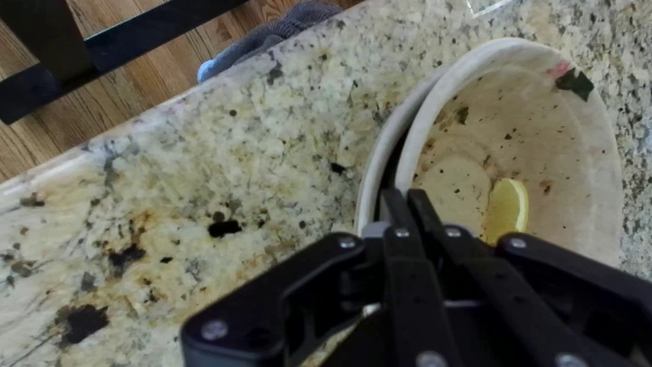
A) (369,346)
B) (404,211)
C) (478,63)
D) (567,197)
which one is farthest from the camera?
(567,197)

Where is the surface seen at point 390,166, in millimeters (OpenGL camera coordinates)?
(29, 8, -179)

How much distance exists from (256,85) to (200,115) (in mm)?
36

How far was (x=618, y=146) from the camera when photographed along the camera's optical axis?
0.363 metres

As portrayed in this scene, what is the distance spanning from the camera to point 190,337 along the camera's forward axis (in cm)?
8.3

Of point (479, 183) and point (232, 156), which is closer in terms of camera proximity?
point (232, 156)

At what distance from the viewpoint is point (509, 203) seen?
0.244 m

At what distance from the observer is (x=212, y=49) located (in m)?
1.125

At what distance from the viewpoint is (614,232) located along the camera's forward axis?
23.3cm

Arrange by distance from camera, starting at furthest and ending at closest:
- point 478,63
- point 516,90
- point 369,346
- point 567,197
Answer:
1. point 567,197
2. point 516,90
3. point 478,63
4. point 369,346

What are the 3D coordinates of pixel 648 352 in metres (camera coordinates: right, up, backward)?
(0.073, -0.038, -0.088)

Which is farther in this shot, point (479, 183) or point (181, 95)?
point (479, 183)

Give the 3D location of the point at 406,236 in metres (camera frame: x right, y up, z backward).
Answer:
(0.026, -0.017, -0.125)

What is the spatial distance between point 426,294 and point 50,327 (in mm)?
191

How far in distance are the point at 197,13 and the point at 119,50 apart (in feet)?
0.686

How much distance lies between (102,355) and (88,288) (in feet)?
0.113

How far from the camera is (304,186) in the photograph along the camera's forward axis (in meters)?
0.239

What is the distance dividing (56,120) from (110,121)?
11.8cm

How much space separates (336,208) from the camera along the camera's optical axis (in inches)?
9.76

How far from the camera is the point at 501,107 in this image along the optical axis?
0.230m

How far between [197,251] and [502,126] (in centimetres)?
19.6

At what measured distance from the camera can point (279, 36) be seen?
14.10 inches
